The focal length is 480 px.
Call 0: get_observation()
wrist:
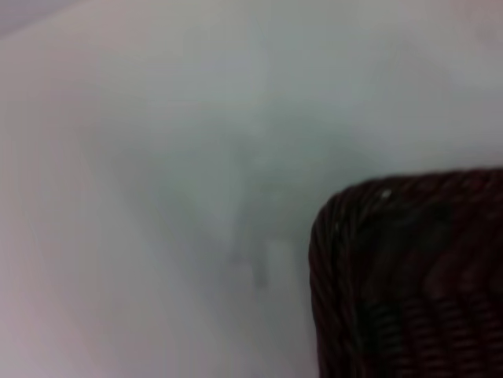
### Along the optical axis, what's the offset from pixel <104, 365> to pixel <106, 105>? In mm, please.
Approximately 59 millimeters.

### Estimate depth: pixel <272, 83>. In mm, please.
Approximately 382 millimeters.

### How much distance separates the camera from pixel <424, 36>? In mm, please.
Approximately 377 millimeters.

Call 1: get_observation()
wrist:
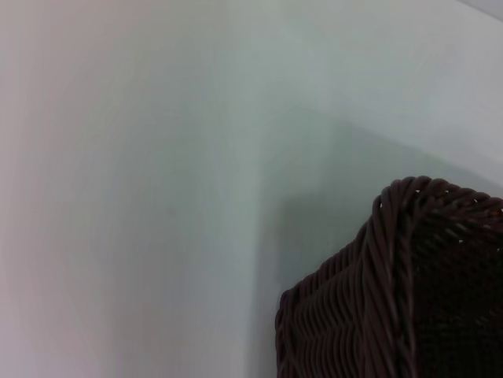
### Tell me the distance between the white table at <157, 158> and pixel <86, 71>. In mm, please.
I get 70 millimeters.

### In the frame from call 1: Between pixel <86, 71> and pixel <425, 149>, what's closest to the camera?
Pixel <86, 71>, by the look of it.

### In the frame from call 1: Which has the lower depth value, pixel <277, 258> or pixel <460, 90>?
Pixel <277, 258> is the nearer one.

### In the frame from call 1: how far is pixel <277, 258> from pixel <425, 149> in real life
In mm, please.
roughly 162 millimeters

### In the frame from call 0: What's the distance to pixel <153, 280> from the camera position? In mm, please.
About 336 millimeters.

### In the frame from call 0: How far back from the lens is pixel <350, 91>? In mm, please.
Roughly 369 millimeters from the viewpoint.

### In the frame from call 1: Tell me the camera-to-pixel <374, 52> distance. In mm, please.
I'd estimate 392 millimeters.

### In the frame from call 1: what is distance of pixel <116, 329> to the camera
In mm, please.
Estimated at 278 millimeters.

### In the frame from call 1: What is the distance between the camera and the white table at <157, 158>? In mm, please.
Estimated at 309 millimeters.

